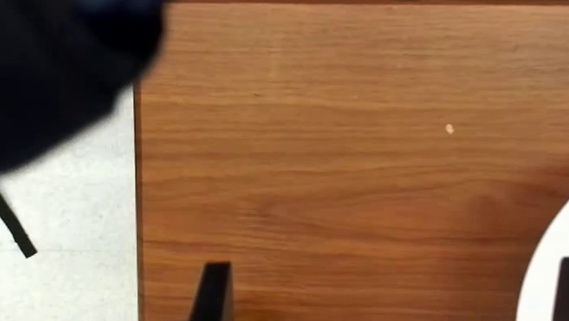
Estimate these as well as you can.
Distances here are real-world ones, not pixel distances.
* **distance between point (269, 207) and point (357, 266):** 0.067 meters.
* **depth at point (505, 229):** 0.368 meters.
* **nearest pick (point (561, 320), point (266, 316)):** Point (561, 320).
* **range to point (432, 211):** 0.369 meters.
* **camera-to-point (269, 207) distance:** 0.372 meters.
